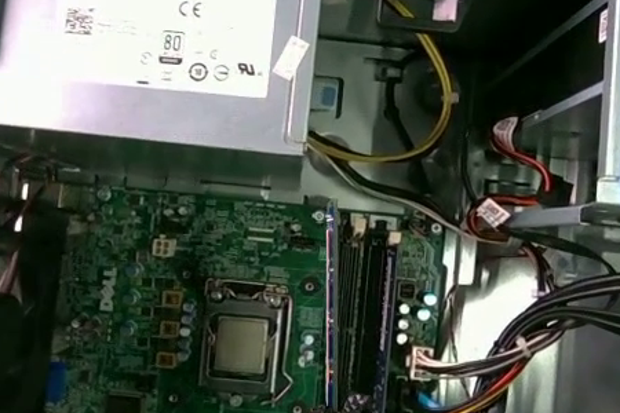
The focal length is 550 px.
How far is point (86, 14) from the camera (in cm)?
19.5
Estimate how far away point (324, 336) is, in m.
0.332
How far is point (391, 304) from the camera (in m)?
0.321
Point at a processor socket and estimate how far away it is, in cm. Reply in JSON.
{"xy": [247, 314], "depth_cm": 32.6}
